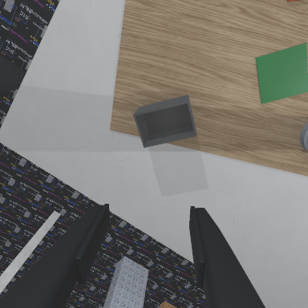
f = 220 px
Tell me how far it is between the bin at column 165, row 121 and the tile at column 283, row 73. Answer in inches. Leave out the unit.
9.6
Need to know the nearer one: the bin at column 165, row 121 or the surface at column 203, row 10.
surface at column 203, row 10
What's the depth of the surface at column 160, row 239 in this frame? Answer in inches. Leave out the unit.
24.0
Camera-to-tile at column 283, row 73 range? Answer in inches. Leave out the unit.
15.5
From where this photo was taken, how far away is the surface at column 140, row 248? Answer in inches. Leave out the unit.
73.3
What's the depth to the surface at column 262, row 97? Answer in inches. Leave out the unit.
16.4
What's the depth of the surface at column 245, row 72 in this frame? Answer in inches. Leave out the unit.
16.0
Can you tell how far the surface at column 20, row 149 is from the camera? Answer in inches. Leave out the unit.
21.3
